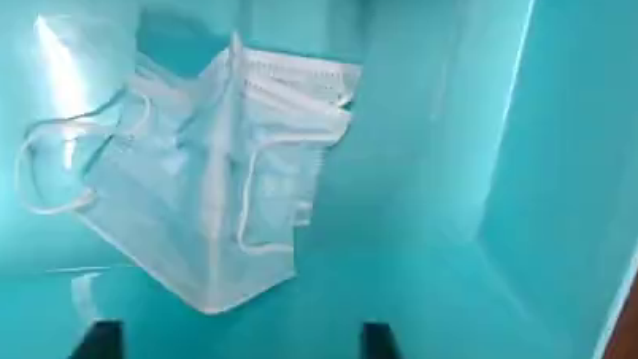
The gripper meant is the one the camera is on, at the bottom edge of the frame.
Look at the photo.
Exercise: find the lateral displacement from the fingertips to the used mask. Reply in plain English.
The side-to-side move that centers the gripper on the used mask is 0.7 inches left.

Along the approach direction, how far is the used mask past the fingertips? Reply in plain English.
The approach-axis offset between the TCP and the used mask is 4.1 inches.

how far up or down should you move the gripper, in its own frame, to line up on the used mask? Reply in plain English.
From the hand camera's perspective, the used mask is offset from the gripper centerline by 1.3 inches up.

